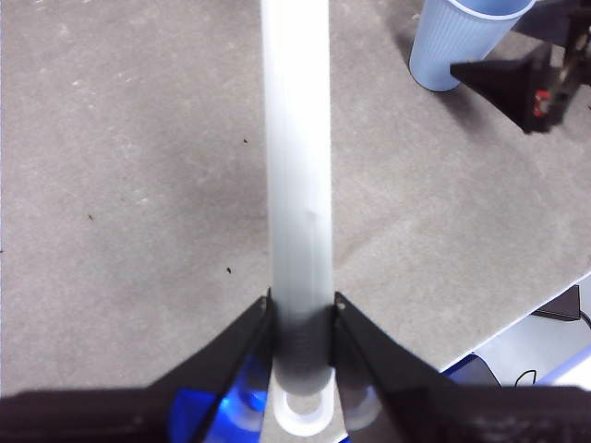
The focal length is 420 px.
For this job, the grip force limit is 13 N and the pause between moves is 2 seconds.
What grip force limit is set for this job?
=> 13 N
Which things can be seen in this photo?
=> A long pale stick-like handle, a light blue cup-like container, dark gripper parts, some blue parts and a black cable can be seen on or around a grey-brown surface.
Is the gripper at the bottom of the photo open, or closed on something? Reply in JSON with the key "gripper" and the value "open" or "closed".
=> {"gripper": "closed"}
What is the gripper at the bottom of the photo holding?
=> a long grey-white handle
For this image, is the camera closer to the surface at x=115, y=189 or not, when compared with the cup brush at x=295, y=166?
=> nope
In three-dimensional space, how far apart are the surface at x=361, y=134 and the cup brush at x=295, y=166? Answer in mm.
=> roughly 298 millimetres
